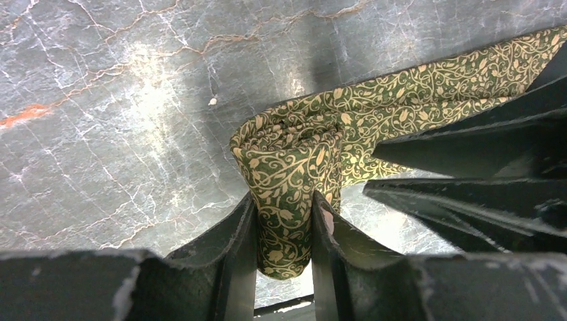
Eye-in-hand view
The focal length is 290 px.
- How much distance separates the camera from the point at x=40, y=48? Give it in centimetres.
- About 13.3 centimetres.
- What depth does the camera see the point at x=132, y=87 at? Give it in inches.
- About 5.8 inches.
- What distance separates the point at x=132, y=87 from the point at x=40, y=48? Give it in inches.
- About 1.6 inches.
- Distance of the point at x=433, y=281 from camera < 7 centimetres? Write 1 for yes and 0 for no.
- 1
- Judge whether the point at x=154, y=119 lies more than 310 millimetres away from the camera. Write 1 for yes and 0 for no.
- 0
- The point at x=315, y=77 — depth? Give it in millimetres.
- About 170 millimetres.
